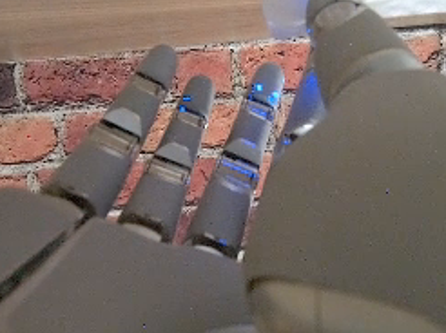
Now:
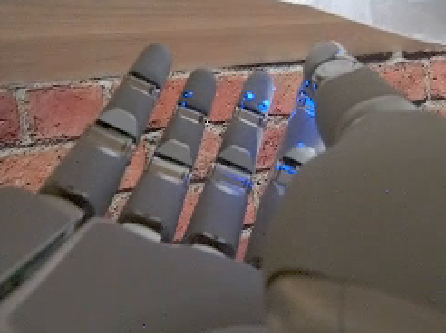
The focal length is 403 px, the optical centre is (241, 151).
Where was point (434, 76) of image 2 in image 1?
out of view
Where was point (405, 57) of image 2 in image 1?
out of view
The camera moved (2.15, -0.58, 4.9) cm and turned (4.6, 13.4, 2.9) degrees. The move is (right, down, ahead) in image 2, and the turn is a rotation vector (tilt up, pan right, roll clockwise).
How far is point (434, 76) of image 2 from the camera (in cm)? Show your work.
Same point in image 1: out of view, so can't triangulate
Depth: about 65.2 cm
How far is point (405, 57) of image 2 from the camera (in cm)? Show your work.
Same point in image 1: out of view, so can't triangulate
Depth: about 63.5 cm
